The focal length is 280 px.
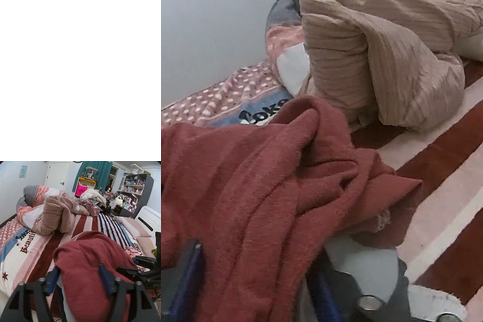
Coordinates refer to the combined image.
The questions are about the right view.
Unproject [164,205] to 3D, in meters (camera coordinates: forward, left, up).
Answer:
(0.124, 0.078, -0.022)

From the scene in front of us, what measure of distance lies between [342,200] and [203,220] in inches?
2.40

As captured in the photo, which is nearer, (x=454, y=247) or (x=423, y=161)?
(x=454, y=247)

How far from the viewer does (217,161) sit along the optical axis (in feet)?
0.42

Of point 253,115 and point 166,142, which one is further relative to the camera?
point 253,115

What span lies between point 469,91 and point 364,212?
65.9 cm

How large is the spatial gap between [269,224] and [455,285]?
0.31m

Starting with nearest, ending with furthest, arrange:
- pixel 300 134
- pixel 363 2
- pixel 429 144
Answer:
pixel 300 134 < pixel 363 2 < pixel 429 144

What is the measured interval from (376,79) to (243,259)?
0.41m

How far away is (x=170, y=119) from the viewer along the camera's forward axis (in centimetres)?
72.8

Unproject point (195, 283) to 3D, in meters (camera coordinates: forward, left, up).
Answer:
(0.084, 0.042, -0.043)

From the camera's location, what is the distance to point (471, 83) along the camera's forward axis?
67.1cm

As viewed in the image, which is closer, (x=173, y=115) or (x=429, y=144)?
(x=429, y=144)

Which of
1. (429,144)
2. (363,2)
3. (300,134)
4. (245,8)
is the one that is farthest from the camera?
(245,8)

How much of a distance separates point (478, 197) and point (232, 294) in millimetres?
430

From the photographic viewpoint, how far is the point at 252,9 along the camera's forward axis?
1.90 metres

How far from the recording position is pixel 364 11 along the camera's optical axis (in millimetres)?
430

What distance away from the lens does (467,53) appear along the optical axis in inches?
28.41

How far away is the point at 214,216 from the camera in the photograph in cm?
10.6

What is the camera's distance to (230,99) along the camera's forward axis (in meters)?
0.75

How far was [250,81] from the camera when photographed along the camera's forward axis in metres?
0.83

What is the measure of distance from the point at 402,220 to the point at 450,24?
584mm

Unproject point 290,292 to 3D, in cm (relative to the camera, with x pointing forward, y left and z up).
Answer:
(8.6, 0.9, -4.3)
